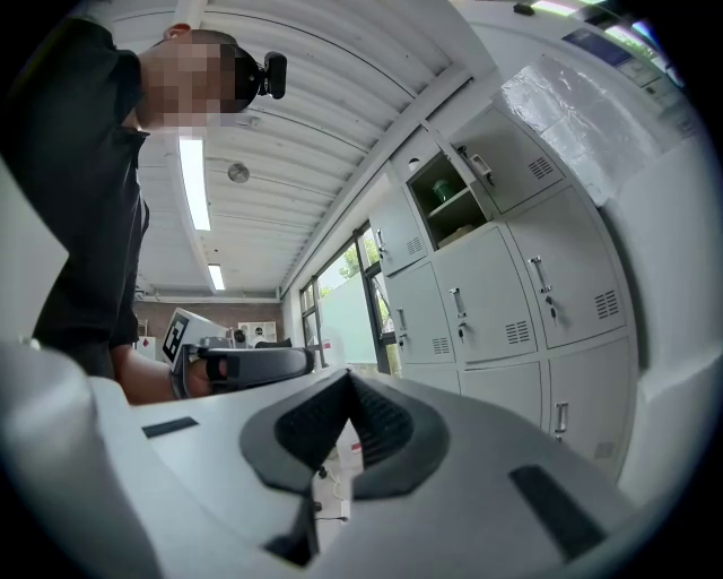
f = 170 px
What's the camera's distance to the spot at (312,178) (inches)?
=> 69.0 in.
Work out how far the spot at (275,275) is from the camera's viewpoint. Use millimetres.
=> 3890 mm.
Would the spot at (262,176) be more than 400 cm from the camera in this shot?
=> No.
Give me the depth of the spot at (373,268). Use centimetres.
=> 206.9 cm.
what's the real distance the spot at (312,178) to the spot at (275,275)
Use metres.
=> 2.751 m.
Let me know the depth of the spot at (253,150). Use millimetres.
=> 1251 mm.
